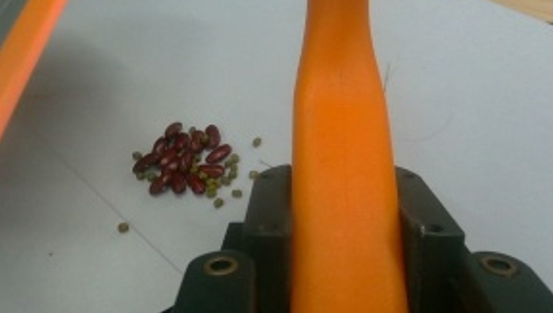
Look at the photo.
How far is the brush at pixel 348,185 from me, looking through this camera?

Its depth is about 0.089 meters.

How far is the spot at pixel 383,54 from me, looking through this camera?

Its depth is about 0.287 meters.

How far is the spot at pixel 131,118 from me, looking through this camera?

Its depth is about 0.267 meters.

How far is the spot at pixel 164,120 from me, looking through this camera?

Its depth is about 0.264 meters.

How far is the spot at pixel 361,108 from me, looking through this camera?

Its depth is about 0.103 meters.

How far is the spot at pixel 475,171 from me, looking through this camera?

Its depth is about 0.224 meters.

